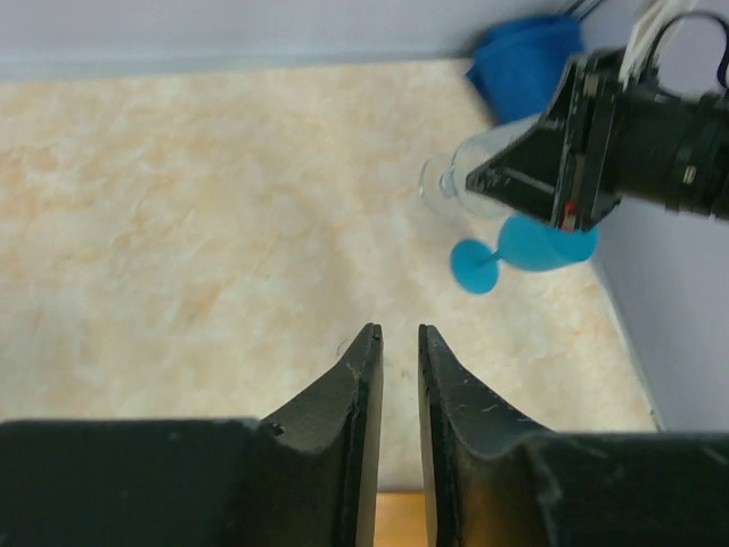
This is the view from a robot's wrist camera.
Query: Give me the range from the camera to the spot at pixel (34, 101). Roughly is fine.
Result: 19 in
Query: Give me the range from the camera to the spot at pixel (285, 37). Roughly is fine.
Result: 23 in
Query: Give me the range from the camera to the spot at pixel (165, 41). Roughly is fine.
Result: 21 in
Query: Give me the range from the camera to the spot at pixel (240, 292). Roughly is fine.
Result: 20 in
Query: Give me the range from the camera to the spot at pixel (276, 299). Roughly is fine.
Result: 21 in
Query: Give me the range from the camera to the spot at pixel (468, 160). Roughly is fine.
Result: 14 in
